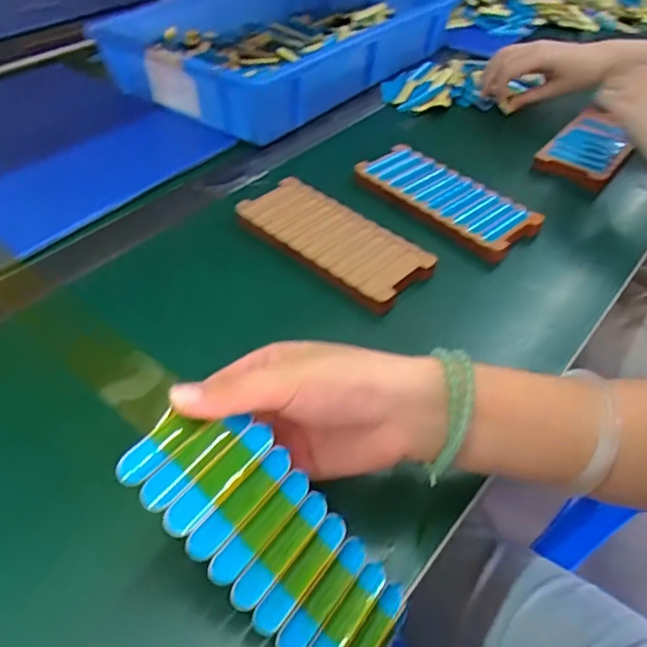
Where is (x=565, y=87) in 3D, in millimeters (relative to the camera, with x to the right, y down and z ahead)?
(279, -272, 649)

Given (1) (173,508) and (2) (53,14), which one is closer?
(1) (173,508)

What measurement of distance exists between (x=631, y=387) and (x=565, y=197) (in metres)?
0.32

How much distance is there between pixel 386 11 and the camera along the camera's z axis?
0.88m

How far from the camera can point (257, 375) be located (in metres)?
0.28

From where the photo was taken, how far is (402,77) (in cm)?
74.4

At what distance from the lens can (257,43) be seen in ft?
2.47

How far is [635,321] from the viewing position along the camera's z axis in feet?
2.02

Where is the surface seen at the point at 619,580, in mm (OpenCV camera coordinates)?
(552, 480, 1061)

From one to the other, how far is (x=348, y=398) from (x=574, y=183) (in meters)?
0.45

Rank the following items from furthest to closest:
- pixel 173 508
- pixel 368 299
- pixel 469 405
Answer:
pixel 368 299
pixel 469 405
pixel 173 508

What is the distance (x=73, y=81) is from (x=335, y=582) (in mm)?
711

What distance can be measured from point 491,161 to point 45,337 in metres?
0.59

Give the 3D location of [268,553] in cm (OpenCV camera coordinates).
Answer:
(-2.6, 10.9, 26.8)

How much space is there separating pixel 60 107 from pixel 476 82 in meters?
0.54

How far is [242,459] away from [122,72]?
0.60 m

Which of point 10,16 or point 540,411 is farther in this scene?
point 10,16

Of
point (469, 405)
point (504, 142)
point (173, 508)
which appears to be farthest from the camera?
point (504, 142)

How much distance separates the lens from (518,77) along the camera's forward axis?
0.70 metres

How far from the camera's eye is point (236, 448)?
269mm

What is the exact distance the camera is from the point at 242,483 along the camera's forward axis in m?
0.27

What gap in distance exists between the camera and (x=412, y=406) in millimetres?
283

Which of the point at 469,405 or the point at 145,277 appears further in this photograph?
the point at 145,277
